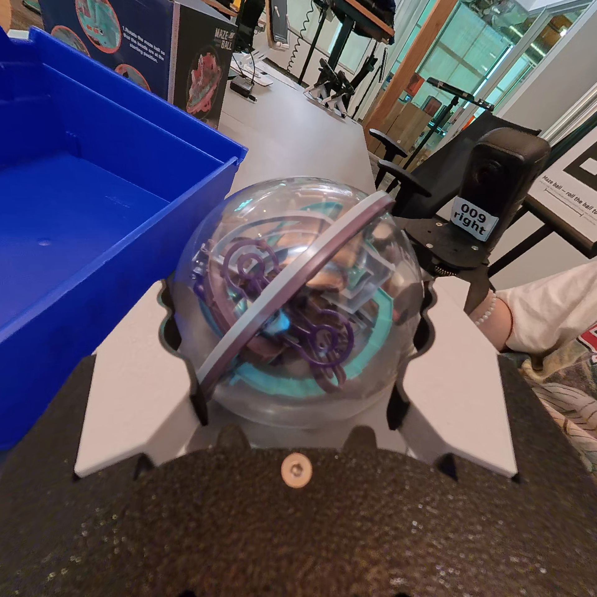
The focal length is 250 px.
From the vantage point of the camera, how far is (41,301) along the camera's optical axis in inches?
3.65

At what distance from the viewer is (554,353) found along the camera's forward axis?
12.72 inches

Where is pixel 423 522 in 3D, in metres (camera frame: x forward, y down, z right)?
(0.043, 0.039, 0.022)

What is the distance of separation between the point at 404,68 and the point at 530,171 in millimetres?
3979

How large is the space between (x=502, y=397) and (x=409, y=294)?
0.06 meters

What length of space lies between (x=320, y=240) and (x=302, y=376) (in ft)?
0.20

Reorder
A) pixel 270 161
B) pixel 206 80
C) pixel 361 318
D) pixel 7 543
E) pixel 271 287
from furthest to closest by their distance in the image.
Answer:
pixel 270 161 > pixel 206 80 > pixel 361 318 > pixel 271 287 > pixel 7 543

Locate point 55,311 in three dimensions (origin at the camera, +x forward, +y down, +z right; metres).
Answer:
(0.100, 0.005, -0.096)

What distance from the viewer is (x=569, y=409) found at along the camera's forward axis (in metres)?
0.27

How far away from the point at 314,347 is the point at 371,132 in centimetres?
151.1

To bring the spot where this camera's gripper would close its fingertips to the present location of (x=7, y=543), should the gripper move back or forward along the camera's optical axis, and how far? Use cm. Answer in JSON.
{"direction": "back", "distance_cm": 10.9}

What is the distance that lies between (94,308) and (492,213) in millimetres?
284

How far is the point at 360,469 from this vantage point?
50 mm

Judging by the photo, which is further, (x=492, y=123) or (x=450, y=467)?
(x=492, y=123)

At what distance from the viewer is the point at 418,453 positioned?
0.217ft

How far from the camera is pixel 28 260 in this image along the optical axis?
0.643ft

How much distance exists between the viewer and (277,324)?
106 mm

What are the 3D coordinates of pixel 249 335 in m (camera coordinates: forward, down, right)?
(0.093, 0.013, -0.018)

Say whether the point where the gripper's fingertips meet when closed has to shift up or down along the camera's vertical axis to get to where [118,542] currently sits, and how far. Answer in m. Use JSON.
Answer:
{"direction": "down", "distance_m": 0.054}

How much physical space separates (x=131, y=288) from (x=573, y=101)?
4614mm

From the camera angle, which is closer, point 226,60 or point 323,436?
point 323,436

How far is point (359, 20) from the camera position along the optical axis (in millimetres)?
2090

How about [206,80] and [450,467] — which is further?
[206,80]

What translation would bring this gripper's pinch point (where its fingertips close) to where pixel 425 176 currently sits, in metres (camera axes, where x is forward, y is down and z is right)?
(1.091, -0.592, 0.629)

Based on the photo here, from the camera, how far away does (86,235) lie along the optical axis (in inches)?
9.13

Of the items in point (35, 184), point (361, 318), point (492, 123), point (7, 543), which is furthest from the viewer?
point (492, 123)

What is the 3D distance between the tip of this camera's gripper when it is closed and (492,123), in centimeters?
146.1
